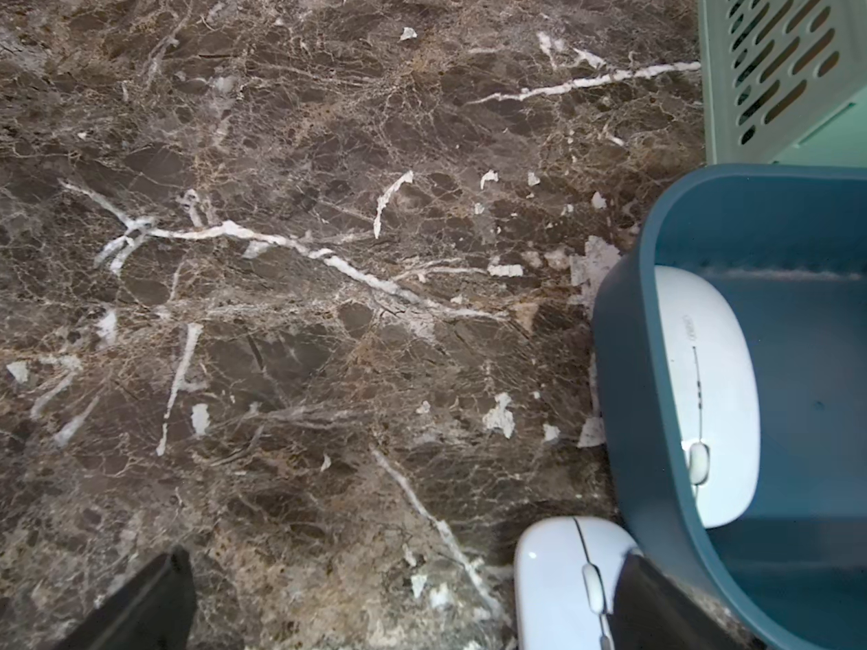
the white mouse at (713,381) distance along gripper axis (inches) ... 3.7
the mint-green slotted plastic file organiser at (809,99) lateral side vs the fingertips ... right
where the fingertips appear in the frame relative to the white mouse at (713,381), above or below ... below
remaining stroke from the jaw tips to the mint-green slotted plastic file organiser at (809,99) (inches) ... 6.3
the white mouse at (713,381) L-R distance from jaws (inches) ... right by 5.1
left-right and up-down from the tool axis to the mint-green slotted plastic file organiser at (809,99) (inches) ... right by 7.2, then up by 3.0
